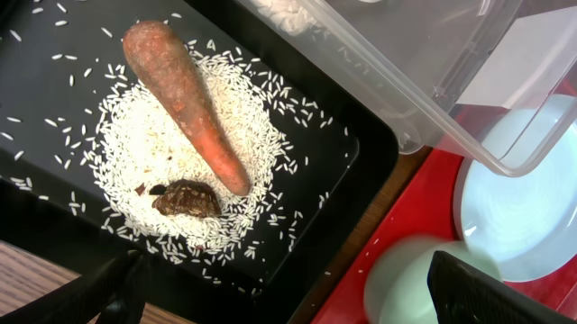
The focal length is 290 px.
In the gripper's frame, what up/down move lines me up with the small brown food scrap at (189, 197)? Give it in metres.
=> 0.035 metres down
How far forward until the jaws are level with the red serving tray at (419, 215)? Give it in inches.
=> 5.9 inches
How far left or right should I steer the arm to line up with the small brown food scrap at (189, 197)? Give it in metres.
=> 0.066 metres to the left
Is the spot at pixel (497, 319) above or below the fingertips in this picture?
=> Below
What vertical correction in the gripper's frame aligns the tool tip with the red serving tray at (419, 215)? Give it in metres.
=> 0.090 metres down
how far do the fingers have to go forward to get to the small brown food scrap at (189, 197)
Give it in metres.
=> 0.096 metres
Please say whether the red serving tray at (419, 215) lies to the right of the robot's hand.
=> Yes
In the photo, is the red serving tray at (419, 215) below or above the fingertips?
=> Above
